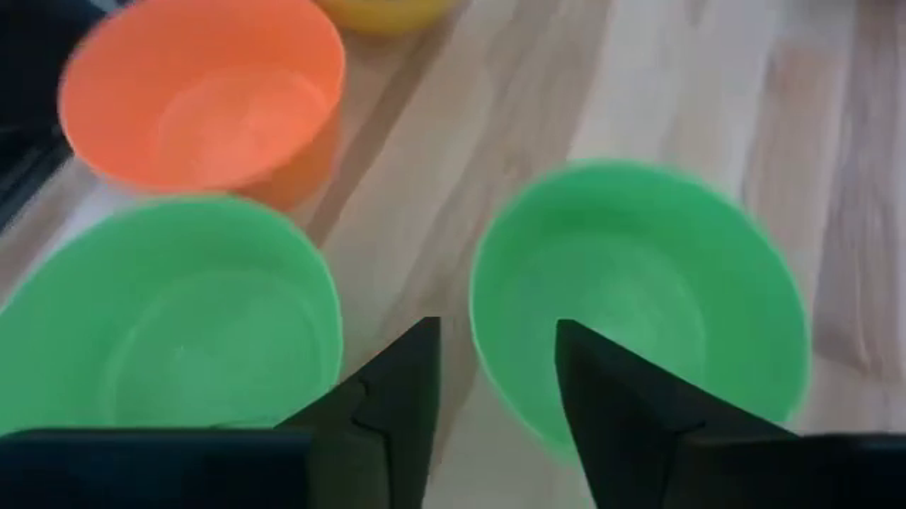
Would cropping away the right half of this picture keep the part of the orange bowl seen at column 203, row 85 in view?
Answer: yes
Would panning the wrist camera slightly right bring the orange bowl seen at column 203, row 85 nearer the image centre?
Answer: no
